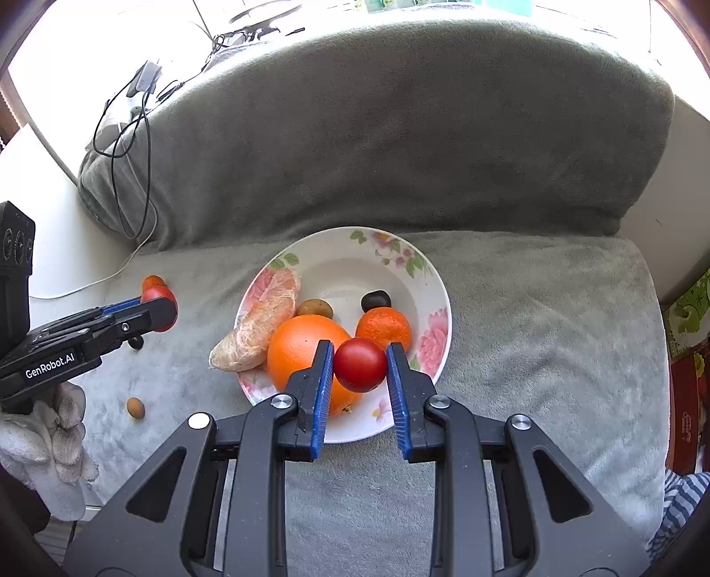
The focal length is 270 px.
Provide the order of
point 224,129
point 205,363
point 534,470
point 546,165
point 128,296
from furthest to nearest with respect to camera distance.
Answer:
point 128,296 > point 205,363 > point 224,129 > point 546,165 > point 534,470

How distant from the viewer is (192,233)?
14.31 inches

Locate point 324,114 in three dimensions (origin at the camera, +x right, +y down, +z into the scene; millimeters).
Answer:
(-26, -134, 191)

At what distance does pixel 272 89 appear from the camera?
0.570ft

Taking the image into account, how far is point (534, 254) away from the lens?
0.709ft

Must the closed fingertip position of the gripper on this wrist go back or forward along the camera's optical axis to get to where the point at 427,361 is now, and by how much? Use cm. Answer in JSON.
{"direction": "forward", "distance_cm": 4.6}

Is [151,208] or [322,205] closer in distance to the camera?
[322,205]

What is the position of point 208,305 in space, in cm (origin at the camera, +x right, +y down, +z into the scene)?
(-17.0, 2.9, 28.1)

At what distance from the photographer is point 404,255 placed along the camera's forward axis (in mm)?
218

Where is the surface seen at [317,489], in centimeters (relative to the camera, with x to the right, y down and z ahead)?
(-3.0, 16.0, 16.3)

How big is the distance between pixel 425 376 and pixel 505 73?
20.0cm

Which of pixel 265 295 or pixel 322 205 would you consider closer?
pixel 265 295

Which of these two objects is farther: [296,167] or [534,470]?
[296,167]

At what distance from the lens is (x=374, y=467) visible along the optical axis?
0.540 ft

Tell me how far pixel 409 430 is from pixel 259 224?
1.034ft

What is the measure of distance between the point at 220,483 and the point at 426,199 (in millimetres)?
254

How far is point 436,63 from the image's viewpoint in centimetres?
13.9

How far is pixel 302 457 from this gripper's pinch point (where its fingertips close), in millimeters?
69

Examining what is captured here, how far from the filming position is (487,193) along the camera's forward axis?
8.80 inches

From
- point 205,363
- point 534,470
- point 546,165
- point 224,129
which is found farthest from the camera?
point 205,363

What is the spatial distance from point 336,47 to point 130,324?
0.22 m

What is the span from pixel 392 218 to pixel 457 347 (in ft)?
0.47

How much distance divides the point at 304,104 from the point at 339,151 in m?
0.05

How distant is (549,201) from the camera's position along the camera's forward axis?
208mm

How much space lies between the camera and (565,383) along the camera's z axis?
15.5 centimetres

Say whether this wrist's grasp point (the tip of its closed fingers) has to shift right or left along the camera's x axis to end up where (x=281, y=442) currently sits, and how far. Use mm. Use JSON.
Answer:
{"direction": "left", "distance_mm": 22}

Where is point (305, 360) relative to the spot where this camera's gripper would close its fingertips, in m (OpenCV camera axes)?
(-0.032, 0.011, 0.026)
